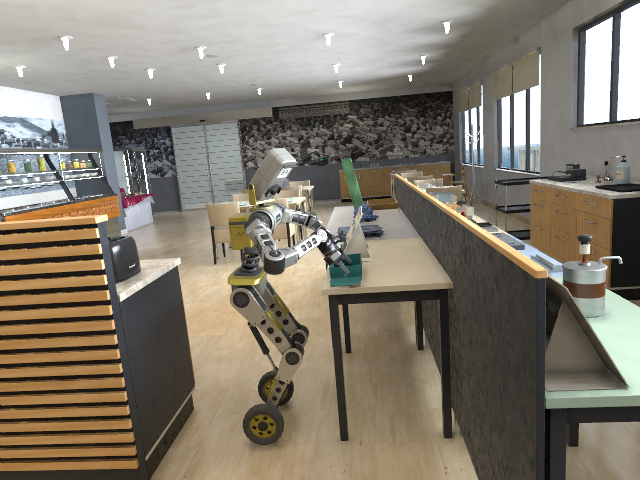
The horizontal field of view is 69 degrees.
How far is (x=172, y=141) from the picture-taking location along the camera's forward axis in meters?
13.626

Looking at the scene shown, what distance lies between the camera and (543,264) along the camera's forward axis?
2.254 metres

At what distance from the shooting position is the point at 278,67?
27.623ft

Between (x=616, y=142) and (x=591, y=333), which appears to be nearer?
(x=591, y=333)

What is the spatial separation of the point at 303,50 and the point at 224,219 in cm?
298.4

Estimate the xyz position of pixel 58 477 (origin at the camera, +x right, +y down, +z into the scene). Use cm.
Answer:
(-119.3, 108.3, 211.2)

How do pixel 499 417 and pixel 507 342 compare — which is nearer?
pixel 507 342

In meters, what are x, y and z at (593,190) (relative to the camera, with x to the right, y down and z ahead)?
(2.416, -0.437, 4.091)

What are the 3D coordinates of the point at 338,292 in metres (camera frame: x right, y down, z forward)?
(0.086, 0.244, 2.151)

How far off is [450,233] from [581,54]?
493.8 centimetres

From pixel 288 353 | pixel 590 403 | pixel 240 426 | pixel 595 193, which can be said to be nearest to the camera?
pixel 590 403

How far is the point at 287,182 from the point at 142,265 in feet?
34.958

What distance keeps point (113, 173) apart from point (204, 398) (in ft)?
27.897

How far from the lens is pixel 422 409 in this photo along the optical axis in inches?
99.89

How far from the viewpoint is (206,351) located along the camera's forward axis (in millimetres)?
3553

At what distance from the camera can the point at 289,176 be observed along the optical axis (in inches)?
534.43

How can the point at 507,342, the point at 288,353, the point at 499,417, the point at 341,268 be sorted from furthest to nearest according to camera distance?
the point at 288,353, the point at 341,268, the point at 499,417, the point at 507,342

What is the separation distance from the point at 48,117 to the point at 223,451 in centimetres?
913.0

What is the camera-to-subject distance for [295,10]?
5.171m

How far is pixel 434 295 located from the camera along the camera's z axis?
214.7 cm

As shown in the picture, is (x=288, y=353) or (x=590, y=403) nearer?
(x=590, y=403)

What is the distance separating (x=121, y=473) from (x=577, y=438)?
6.820 feet

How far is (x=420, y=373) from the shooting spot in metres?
2.937
